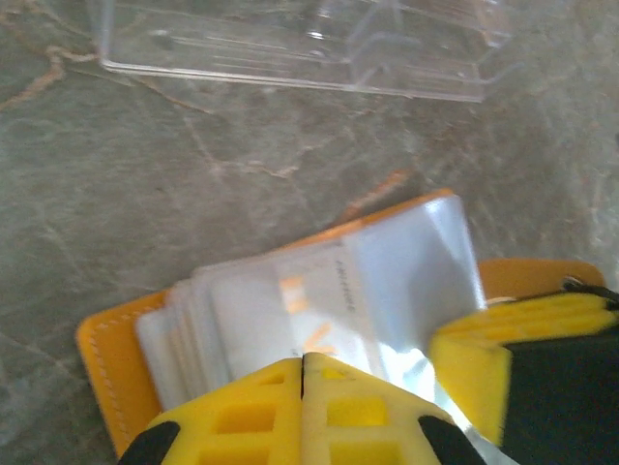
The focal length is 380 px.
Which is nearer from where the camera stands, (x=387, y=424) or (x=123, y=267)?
(x=387, y=424)

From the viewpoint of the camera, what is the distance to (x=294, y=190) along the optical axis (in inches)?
5.59

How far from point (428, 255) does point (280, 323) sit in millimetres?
76

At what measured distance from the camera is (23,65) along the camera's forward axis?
102 millimetres

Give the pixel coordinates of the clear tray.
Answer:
(290, 44)

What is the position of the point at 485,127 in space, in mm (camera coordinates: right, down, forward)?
(104, -61, 219)

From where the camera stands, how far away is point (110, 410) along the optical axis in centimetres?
9.9

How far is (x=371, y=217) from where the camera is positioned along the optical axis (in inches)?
6.29

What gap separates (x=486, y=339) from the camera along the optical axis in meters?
0.13

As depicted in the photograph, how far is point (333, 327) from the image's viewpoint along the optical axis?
0.13 metres

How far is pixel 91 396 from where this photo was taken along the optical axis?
9.9 centimetres

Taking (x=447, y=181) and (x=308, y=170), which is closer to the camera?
(x=308, y=170)

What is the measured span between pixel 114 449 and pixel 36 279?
4.9 centimetres

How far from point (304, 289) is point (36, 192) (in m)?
0.08

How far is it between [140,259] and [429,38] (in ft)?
0.60

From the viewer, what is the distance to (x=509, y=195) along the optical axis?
0.726 ft

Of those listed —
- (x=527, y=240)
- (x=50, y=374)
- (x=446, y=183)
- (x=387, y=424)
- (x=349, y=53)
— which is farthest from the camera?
(x=527, y=240)

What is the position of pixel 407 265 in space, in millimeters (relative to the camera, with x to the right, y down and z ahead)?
(42, 13, 154)
